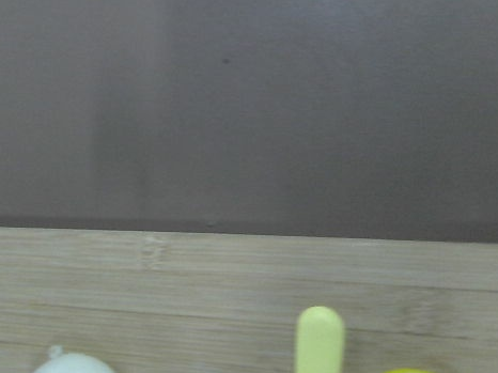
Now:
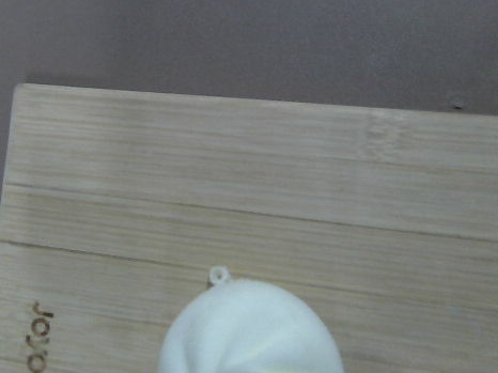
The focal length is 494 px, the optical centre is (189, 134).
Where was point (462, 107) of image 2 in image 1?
[214, 224]
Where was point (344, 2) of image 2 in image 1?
[138, 156]
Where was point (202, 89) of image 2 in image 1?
[55, 219]
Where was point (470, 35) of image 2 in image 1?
[216, 175]
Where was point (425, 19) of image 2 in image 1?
[188, 166]
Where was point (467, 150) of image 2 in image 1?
[202, 259]
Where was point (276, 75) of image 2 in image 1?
[100, 208]
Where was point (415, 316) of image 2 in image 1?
[177, 370]
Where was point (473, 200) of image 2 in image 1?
[207, 292]
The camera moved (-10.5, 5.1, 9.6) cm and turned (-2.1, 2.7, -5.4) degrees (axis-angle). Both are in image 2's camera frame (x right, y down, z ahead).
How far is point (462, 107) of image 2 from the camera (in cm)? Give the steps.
In image 1: (214, 224)
Lens distortion: small
With the camera's turn undone = (214, 224) rotated by (2.1, -2.7, 5.4) degrees = (183, 206)
Disparity in x = 183 − 462 = -279 px
Pixels from centre = 183 − 189 = -6 px
Depth = (focal length × move right − pixels from centre × move ahead) / disparity = (494 × (-10.5) − (-6) × 9.6) / (-279) = (-5187 − (-57.6)) / (-279) = -5129.4 / (-279) = 18.4 cm
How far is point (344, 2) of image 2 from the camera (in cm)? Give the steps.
In image 1: (138, 156)
Lens distortion: small
With the camera's turn undone = (138, 156) rotated by (2.1, -2.7, 5.4) degrees = (113, 132)
Disparity in x = 113 − 344 = -231 px
Pixels from centre = 113 − 189 = -76 px
Depth = (focal length × move right − pixels from centre × move ahead) / disparity = (494 × (-10.5) − (-76) × 9.6) / (-231) = (-5187 − (-729.6)) / (-231) = -4457.4 / (-231) = 19.3 cm
